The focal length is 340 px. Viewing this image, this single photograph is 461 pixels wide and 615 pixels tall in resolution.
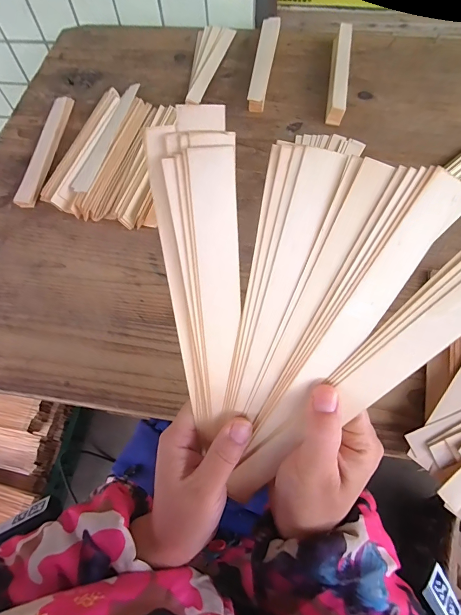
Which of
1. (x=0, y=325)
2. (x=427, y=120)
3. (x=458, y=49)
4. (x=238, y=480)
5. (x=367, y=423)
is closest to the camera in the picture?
(x=367, y=423)

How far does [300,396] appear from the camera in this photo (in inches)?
8.36

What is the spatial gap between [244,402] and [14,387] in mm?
345

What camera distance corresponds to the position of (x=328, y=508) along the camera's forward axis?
20.4 centimetres

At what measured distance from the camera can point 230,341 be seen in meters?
0.21

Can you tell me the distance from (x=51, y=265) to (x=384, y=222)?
18.24 inches

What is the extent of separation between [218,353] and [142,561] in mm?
154

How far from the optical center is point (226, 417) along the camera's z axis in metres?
0.23

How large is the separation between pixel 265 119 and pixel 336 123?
119 mm

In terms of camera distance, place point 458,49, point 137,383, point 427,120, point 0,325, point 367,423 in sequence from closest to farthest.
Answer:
point 367,423, point 137,383, point 0,325, point 427,120, point 458,49

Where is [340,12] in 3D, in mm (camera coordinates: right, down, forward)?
(244, -656, 750)

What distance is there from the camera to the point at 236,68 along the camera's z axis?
25.62 inches

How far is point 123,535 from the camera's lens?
23.1 cm

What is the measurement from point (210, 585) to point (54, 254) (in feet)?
1.48

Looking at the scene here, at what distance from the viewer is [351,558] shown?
0.682ft

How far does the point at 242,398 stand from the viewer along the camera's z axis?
0.23 metres

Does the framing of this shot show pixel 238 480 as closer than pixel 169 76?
Yes

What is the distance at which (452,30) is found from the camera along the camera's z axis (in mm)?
722

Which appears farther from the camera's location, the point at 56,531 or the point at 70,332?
the point at 70,332

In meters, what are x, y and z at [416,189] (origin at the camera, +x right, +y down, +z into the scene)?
(0.092, -0.059, 0.167)

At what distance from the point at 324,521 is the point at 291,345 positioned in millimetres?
109

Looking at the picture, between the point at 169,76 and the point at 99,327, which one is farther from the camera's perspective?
the point at 169,76

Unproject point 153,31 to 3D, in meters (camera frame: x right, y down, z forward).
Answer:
(-0.161, -0.580, 0.708)
